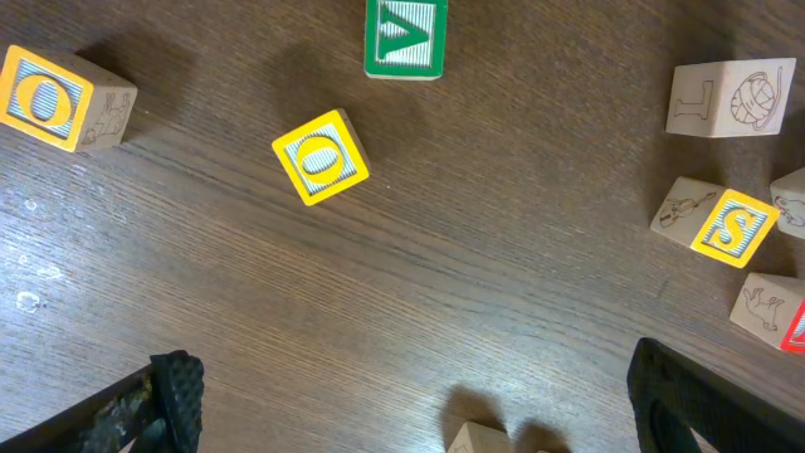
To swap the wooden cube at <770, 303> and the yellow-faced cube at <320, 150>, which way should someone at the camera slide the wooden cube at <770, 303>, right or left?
left
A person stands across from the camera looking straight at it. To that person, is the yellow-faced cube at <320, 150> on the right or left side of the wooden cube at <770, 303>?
right
